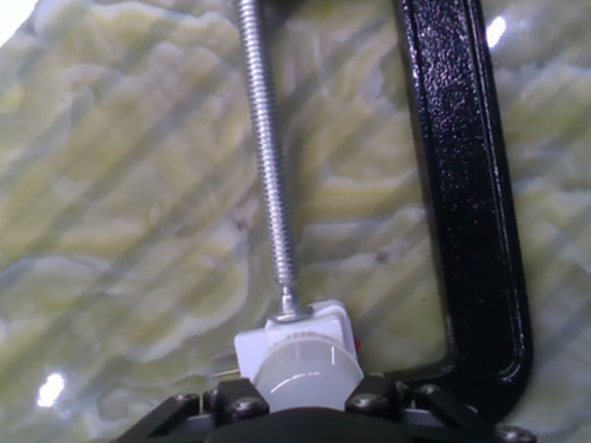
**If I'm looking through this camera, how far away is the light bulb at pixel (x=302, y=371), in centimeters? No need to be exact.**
21 centimeters

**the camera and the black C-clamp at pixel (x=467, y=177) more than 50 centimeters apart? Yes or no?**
no

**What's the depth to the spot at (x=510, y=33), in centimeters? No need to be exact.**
33 centimeters

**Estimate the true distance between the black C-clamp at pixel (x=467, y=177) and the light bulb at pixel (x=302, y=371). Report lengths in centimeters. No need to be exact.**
16 centimeters

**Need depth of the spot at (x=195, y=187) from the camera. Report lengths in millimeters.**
342 millimeters

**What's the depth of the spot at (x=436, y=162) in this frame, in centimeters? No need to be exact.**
32 centimeters

